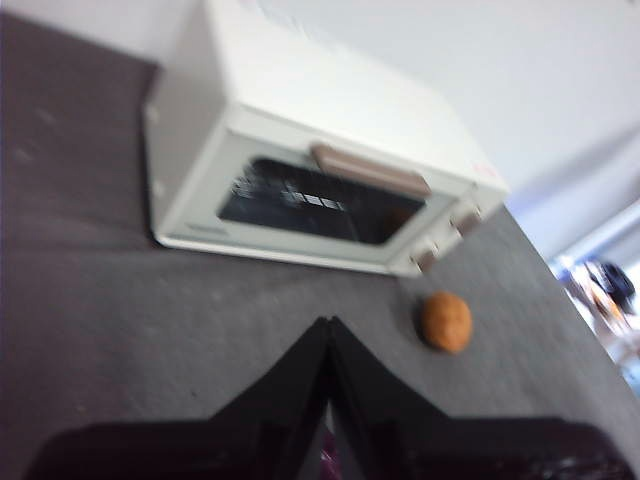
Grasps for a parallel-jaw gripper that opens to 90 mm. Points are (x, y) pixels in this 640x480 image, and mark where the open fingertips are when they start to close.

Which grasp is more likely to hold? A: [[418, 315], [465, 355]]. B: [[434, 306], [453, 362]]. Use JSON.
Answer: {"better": "A", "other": "finger_hits_object"}

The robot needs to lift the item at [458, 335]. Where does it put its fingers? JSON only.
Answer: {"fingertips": [[416, 301], [469, 341]]}

